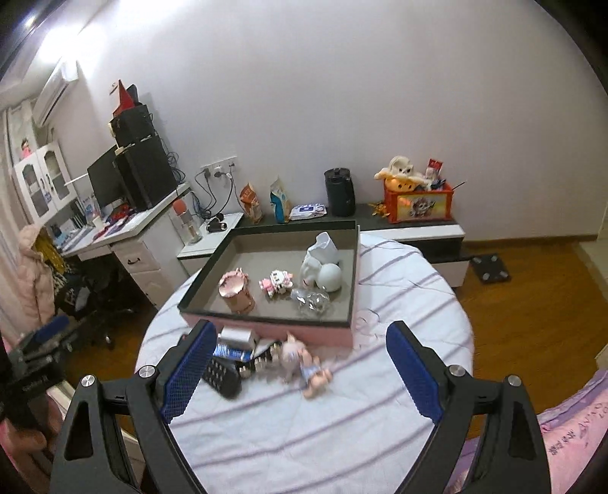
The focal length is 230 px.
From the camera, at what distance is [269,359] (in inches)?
10.87

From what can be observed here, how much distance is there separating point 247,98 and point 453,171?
3.843ft

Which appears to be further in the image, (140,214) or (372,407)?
(140,214)

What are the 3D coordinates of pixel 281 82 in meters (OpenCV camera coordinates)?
(-0.091, -0.873, 0.905)

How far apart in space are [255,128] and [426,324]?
3.886ft

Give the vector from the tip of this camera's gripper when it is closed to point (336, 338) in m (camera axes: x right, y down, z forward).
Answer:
(0.046, 0.063, 0.160)

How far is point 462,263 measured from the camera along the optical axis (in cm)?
95.4

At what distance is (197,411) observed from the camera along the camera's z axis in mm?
255

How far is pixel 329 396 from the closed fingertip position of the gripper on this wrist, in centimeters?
18.0

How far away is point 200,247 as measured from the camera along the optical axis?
1.194 meters

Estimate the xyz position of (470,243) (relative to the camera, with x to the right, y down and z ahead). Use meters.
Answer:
(1.161, -0.118, 1.285)

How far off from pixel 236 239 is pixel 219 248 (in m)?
0.061

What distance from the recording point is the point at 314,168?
1.181 m

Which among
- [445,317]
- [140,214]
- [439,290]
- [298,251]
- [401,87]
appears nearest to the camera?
[445,317]

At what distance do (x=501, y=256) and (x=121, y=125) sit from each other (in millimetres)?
2463

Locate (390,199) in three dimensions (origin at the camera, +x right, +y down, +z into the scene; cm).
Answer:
(41.9, -28.2, 99.4)

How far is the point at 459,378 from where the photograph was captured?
0.199 ft

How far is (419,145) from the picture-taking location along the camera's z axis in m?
0.995

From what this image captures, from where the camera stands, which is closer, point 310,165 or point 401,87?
point 401,87

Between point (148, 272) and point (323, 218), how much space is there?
994 mm

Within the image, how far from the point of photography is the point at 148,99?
947 mm

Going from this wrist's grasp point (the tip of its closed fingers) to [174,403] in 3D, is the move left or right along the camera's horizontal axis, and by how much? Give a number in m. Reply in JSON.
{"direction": "left", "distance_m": 0.046}

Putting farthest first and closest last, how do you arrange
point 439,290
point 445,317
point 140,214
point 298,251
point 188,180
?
point 188,180 > point 140,214 > point 298,251 > point 439,290 > point 445,317

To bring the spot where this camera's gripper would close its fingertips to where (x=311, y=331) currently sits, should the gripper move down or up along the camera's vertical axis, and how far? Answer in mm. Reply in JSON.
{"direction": "down", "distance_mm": 54}

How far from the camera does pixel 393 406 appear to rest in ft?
0.717

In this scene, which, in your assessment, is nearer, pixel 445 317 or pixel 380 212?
pixel 445 317

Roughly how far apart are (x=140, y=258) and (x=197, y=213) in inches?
20.01
